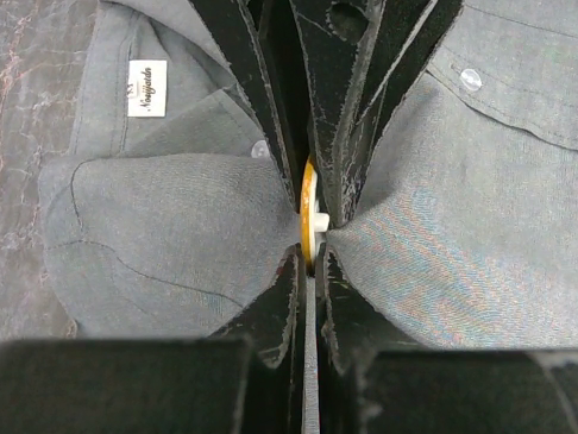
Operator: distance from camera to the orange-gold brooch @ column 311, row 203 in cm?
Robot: 13.8
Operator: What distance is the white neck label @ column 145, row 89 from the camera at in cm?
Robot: 27.5
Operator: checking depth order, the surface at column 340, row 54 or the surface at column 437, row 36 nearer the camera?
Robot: surface at column 340, row 54
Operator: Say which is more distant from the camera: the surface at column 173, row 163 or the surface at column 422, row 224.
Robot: surface at column 173, row 163
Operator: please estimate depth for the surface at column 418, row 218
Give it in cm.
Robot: 17.2
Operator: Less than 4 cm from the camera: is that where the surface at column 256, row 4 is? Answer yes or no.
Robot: no
